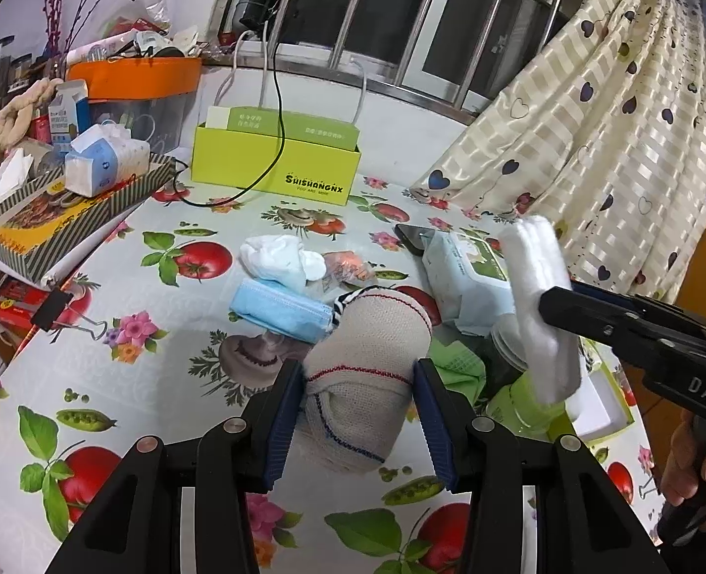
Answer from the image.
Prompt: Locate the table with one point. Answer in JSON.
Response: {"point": [124, 403]}

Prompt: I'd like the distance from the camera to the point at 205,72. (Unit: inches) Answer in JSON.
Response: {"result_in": 18.9}

